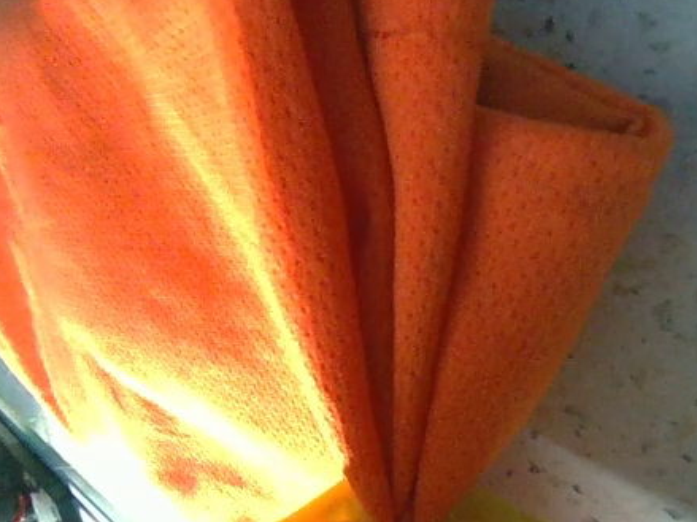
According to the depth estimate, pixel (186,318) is 0.113 metres from the camera.
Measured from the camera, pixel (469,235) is 0.072 metres away.
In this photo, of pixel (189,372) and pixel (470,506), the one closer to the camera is pixel (470,506).
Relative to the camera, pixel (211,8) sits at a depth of 0.079 metres.
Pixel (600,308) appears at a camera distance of 0.085 metres.
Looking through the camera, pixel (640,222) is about 0.077 metres away.
